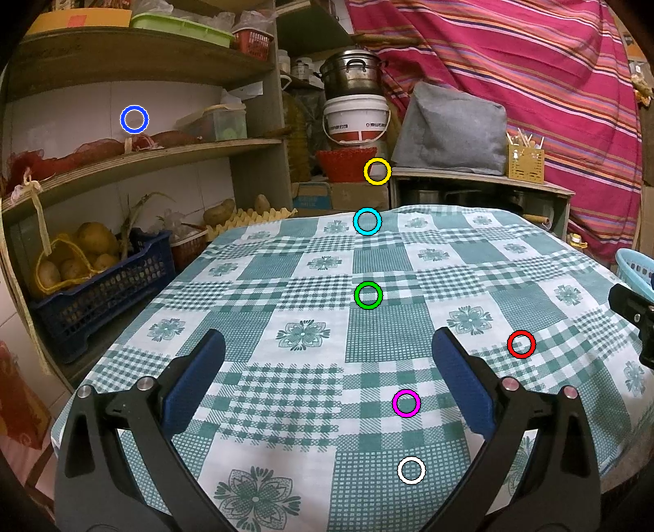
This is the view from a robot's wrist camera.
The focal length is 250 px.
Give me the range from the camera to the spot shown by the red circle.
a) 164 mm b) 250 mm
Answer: a
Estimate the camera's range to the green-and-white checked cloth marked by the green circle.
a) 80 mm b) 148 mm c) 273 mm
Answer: c
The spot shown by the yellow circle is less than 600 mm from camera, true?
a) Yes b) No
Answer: b
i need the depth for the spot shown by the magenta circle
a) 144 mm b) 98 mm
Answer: a
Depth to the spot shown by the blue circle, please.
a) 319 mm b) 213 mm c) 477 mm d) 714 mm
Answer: c
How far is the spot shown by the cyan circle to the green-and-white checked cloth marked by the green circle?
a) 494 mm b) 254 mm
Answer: b
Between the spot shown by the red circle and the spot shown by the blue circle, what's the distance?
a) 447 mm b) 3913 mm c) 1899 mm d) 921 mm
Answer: d
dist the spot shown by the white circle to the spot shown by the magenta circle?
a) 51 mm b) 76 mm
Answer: a
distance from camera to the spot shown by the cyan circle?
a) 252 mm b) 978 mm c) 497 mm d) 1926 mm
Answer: c
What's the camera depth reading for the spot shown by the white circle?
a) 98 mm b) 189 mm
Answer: a
